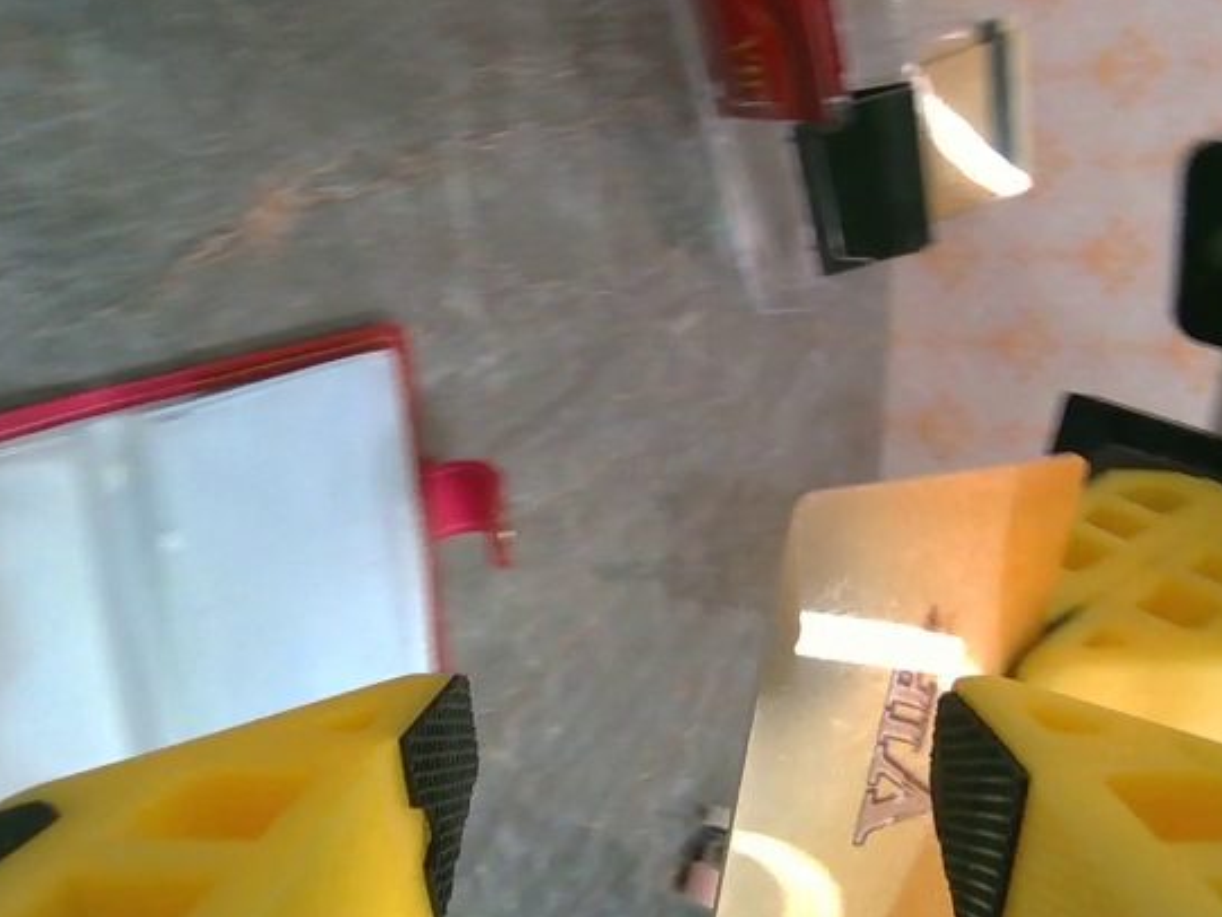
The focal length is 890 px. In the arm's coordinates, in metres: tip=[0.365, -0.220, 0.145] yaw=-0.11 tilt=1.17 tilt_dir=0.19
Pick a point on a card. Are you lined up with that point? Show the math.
Card: at (884, 712)
Going straight down, the gripper lands at: (15, 555)
Gap right in the image ≈ 0.020 m
Gap up in the image ≈ -0.007 m
Image right, in the arm's axes = (cos(yaw), sin(yaw)) = (cos(-0.11), sin(-0.11)) = (0.994, -0.110)
Image up, in the arm's axes = (-sin(yaw), cos(yaw)) = (0.110, 0.994)
Move = gap right × image right + gap up × image up = 0.020 × (0.994, -0.110) + (-0.007) × (0.110, 0.994) = (0.019, -0.009) m
New position = tip + move = (0.365, -0.220) + (0.019, -0.009) = (0.384, -0.229) m
Length of the move = √(0.019² + (-0.009)²) = 0.021 m
Lined up (within 0.02 m)? 0.021 ≥ 0.02, so no
